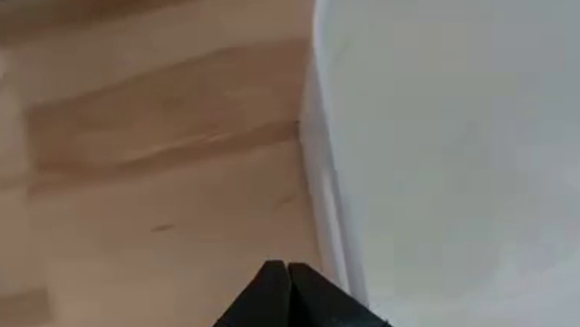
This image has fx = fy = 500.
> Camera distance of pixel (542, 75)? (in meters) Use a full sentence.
The camera sees pixel (542, 75) at a depth of 0.169 meters.
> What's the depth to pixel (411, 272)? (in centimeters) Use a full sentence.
Seen from the camera, pixel (411, 272) lies at a depth of 16.1 centimeters.
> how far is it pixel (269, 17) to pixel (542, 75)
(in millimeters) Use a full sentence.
The distance separating pixel (269, 17) and pixel (542, 75) is roughly 90 millimeters.
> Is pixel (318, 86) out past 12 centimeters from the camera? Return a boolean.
true
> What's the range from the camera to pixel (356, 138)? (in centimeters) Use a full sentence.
From the viewpoint of this photo, pixel (356, 138) is 16.1 centimeters away.
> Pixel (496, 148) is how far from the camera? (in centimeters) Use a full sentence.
The distance between the lens and pixel (496, 148) is 16.6 centimeters.
